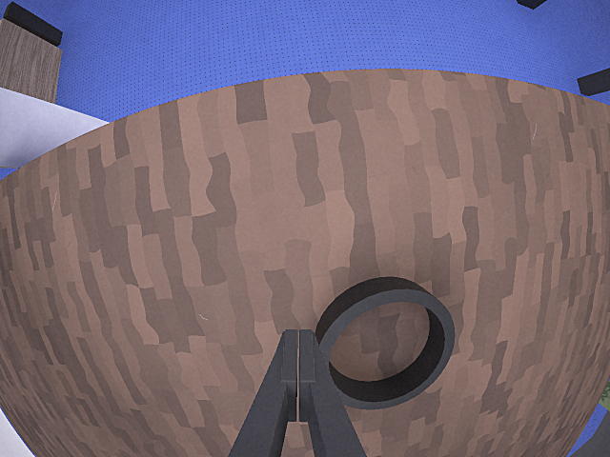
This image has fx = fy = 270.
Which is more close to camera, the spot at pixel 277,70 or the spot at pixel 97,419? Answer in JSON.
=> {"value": "spot at pixel 97,419"}
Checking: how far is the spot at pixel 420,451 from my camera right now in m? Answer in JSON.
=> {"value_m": 0.192}
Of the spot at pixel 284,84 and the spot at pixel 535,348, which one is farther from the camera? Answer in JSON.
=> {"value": "spot at pixel 535,348"}
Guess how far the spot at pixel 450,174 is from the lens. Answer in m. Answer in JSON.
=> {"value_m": 0.158}
